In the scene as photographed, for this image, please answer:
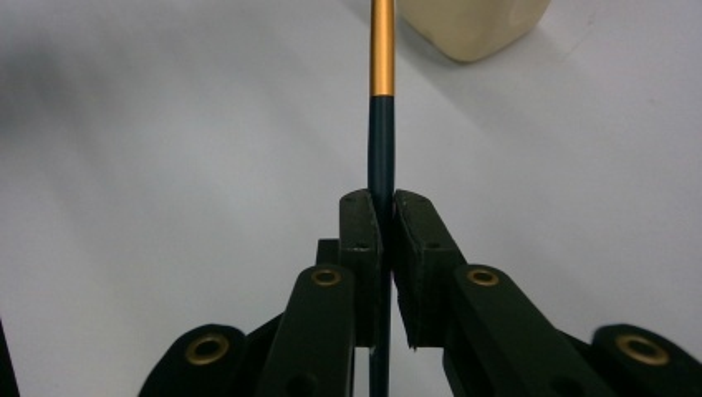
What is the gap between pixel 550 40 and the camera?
24.5 cm

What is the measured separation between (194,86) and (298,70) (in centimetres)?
7.1

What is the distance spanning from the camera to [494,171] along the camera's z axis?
20.4 cm

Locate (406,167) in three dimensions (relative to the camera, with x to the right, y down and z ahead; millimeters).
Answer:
(32, -17, 207)

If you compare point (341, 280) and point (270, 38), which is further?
point (270, 38)

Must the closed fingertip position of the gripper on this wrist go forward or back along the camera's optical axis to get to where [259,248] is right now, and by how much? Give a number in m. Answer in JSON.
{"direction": "forward", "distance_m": 0.078}

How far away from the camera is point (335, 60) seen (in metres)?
0.246

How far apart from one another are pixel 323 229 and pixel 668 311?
0.170m

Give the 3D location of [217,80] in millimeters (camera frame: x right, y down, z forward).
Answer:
(-90, -80, 243)

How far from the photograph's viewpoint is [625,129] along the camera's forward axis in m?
0.212

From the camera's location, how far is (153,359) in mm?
169

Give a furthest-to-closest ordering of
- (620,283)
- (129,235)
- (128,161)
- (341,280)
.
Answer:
1. (128,161)
2. (129,235)
3. (620,283)
4. (341,280)

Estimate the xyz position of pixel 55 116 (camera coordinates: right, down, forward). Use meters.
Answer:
(-0.193, -0.054, 0.234)

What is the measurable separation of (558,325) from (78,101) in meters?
0.315

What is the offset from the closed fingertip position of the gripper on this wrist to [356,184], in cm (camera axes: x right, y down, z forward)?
(-0.5, -1.4, 9.2)

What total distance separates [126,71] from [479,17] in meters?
0.234

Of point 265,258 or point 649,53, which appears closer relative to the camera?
point 265,258

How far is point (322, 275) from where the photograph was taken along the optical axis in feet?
0.231

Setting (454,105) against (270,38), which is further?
(270,38)

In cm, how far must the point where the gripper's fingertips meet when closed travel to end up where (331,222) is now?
8.6

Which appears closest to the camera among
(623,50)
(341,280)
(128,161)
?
(341,280)

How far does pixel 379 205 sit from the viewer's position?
0.285ft

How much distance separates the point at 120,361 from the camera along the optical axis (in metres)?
0.169

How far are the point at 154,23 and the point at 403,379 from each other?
29.4cm

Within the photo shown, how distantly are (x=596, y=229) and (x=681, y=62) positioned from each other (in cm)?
14.2

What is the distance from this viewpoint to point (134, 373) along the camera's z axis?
0.547 feet

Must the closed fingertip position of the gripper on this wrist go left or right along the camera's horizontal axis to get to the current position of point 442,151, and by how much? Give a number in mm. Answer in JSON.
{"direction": "right", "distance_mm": 46}
